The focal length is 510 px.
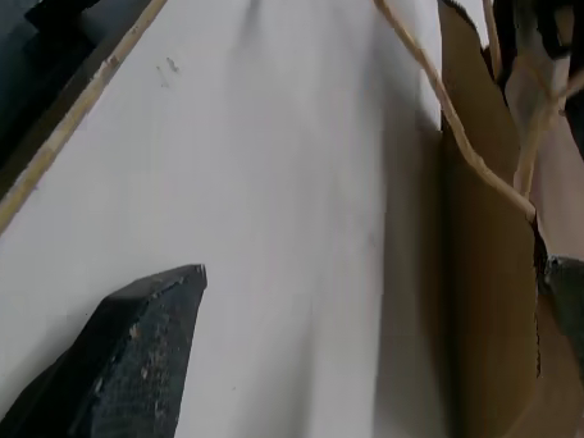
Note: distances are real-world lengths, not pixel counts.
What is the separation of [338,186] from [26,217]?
114 millimetres

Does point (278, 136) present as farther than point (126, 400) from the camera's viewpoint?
Yes

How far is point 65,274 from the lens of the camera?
0.087 metres

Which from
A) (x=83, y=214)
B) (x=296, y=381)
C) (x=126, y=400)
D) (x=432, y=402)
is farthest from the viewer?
(x=432, y=402)

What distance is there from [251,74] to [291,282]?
0.064m

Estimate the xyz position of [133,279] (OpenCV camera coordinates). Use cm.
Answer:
(-3.0, 1.2, 9.8)

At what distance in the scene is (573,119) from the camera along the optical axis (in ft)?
0.542

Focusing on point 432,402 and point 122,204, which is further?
point 432,402

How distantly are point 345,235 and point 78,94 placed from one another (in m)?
0.101

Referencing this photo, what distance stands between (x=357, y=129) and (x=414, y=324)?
0.082 metres

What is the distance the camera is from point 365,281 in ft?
0.585

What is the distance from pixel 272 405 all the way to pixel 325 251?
0.056 meters

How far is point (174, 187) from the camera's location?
0.375 ft

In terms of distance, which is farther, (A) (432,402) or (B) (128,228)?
(A) (432,402)

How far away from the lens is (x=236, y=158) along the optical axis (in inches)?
5.41

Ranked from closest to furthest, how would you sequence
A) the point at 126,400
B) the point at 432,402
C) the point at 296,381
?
the point at 126,400, the point at 296,381, the point at 432,402

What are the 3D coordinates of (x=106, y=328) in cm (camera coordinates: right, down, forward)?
(-2.6, 1.5, 7.1)

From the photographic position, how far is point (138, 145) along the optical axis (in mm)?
108

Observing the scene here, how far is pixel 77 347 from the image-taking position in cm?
6.9

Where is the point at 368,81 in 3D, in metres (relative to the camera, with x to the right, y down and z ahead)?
(0.034, -0.061, 0.225)

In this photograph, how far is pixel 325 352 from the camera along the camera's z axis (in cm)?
14.8

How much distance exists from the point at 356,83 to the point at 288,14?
46 millimetres

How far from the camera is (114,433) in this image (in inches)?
2.52
